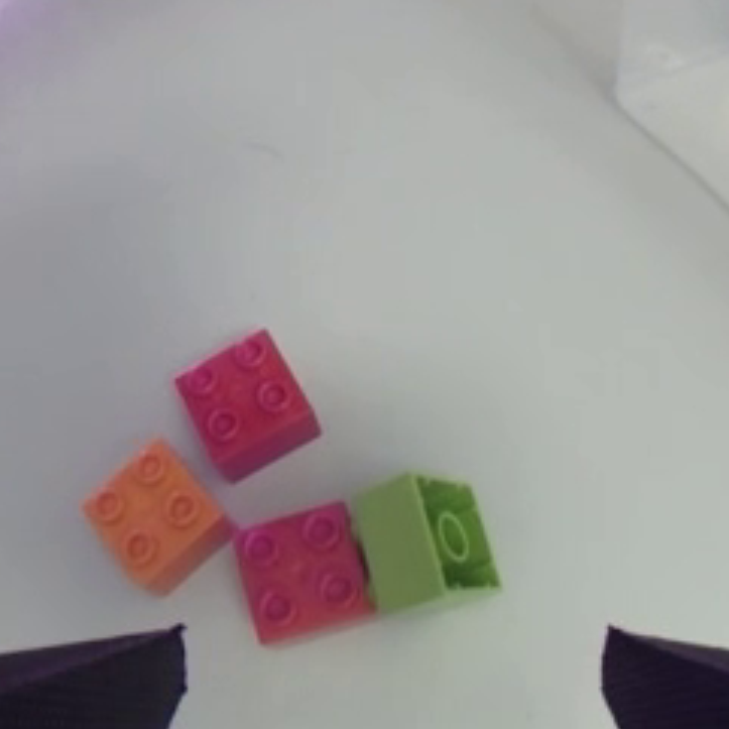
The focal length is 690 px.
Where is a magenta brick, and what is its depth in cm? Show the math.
Pixel: (252, 412)
Edge pixels: (196, 433), (294, 380)
Size in the image = √((294 - 196)² + (433 - 380)²) = 111 px
Real size ≈ 3.1 cm
Distance from the camera = focal length · real size / size in the image = 690 · 3.1 / 111 = 19.3 cm
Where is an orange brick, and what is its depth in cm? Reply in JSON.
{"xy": [158, 518], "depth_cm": 18.1}
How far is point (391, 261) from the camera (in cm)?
22.6
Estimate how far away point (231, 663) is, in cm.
18.7
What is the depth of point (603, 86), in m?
0.254
